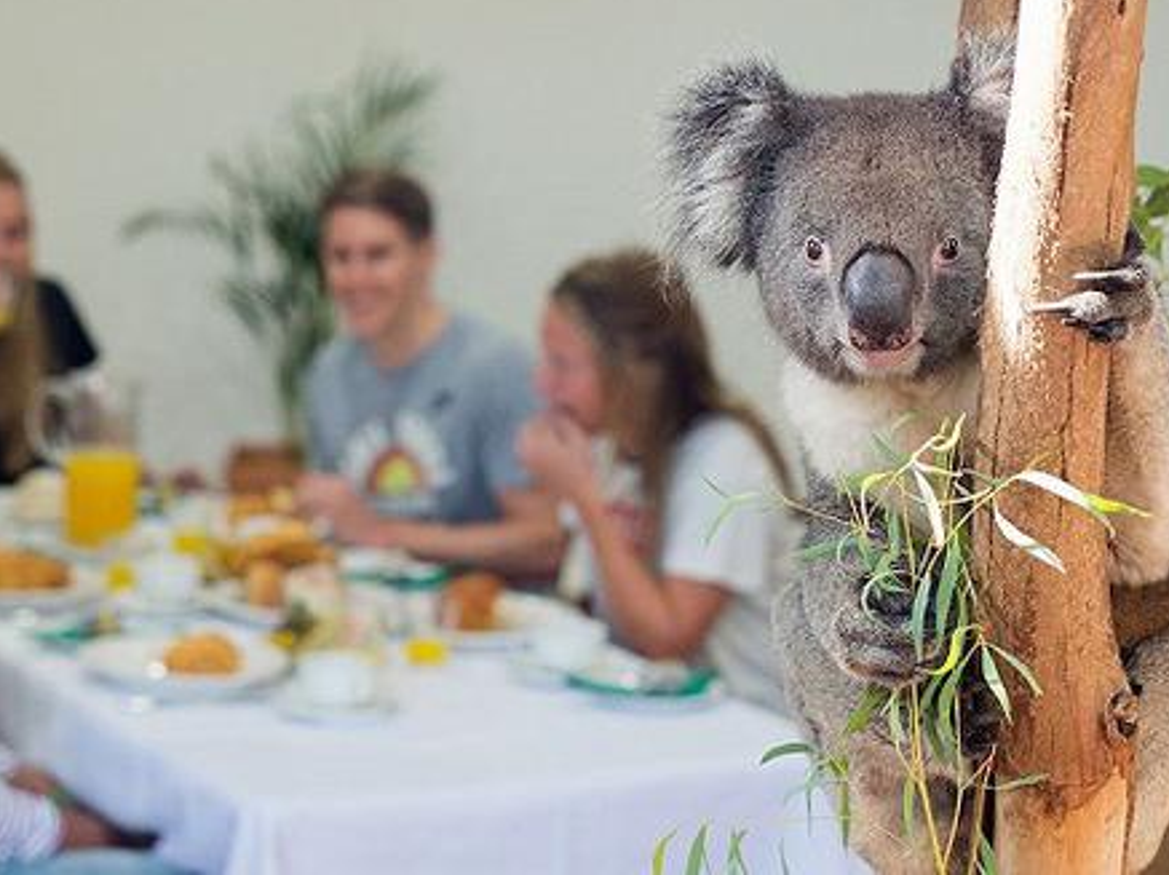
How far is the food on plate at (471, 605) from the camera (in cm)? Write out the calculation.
Endpoints: (440, 602), (497, 602)
Actual span ≈ 8.3 cm
Span in pixels = 497 − 440 = 57 px
Focal length ≈ 2240 px
Depth = focal length × actual span / span in pixels = 2240 × 8.3 / 57 = 326.2 cm
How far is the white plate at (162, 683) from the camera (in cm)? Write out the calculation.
Endpoints: (81, 667), (289, 656)
Actual span ≈ 27.7 cm
Span in pixels = √((289 − 81)² + (667 − 656)²) = 208 px
Depth = focal length × actual span / span in pixels = 2240 × 27.7 / 208 = 298.3 cm
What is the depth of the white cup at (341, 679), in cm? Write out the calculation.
Endpoints: (294, 679), (378, 679)
Actual span ≈ 10.5 cm
Span in pixels = 378 − 294 = 84 px
Depth = focal length × actual span / span in pixels = 2240 × 10.5 / 84 = 280.0 cm
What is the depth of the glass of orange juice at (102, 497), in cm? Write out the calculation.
Endpoints: (99, 447), (99, 545)
Actual span ≈ 17.2 cm
Span in pixels = 545 − 447 = 98 px
Depth = focal length × actual span / span in pixels = 2240 × 17.2 / 98 = 393.1 cm
